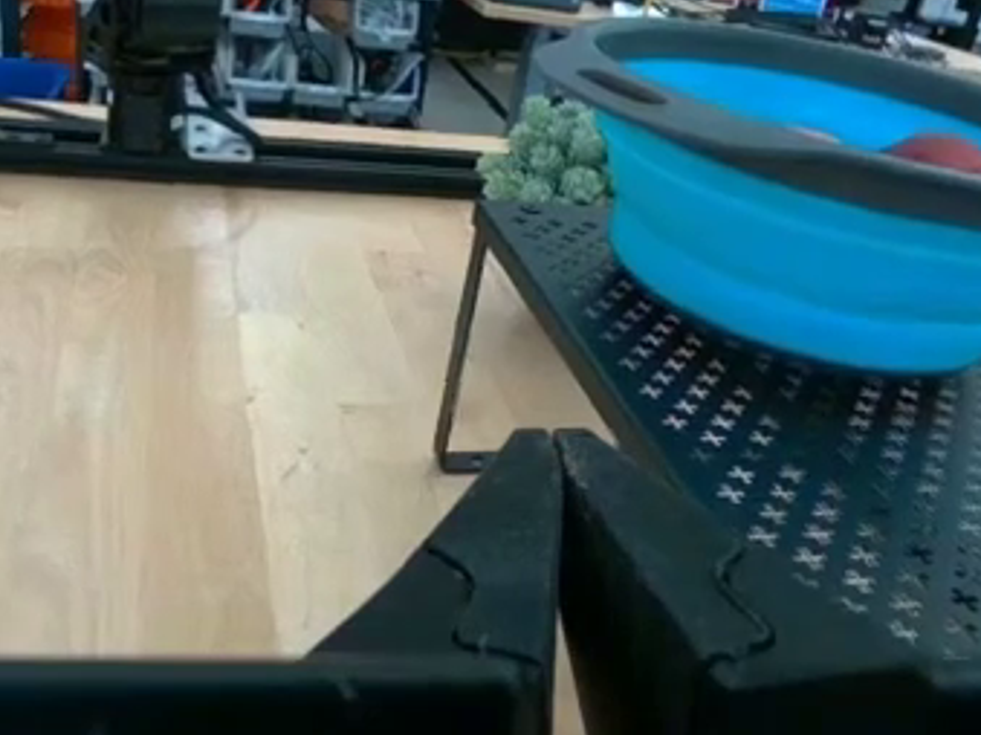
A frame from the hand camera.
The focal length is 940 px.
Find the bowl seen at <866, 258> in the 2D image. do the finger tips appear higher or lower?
Lower.

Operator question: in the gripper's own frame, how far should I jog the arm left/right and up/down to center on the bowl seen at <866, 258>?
Right by 10.3 centimeters, then down by 2.3 centimeters.

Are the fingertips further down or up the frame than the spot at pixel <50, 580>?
Up.

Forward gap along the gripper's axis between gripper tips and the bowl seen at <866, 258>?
15.1 centimeters.

